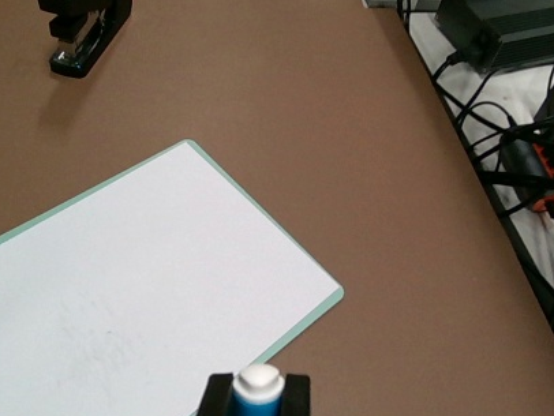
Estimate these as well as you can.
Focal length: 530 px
### Quick one: depth of the point at (441,208), in centimetres?
Around 51.4 cm.

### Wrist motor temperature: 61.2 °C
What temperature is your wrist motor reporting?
My wrist motor is reporting 61.2 °C.

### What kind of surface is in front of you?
It is a plain brown, flat surface like a tabletop.

### Under 20 cm from the camera, the point at (90,313)?
No.

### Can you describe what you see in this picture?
I see a white board with a pale green border on a brown surface, a white-and-blue item between my black gripper fingers, a black object that looks like a stapler at the top left, and dark equipment with cables off to the right.

### Please verify whether the lens is less than 20 cm from the point at (30,251).
No.

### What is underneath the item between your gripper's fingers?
The white board with the green edge is underneath it.

